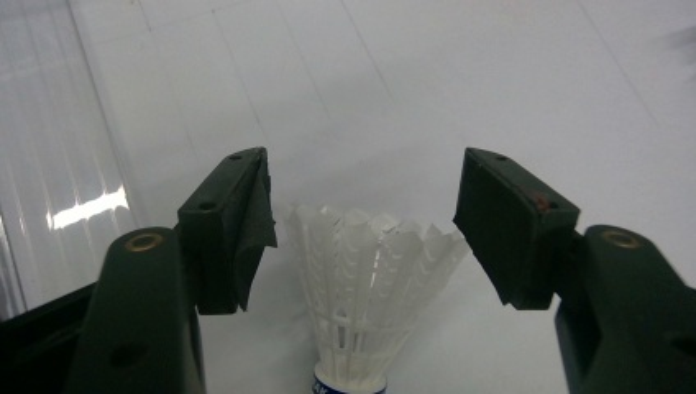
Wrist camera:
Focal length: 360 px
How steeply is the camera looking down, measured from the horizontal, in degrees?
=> 77 deg
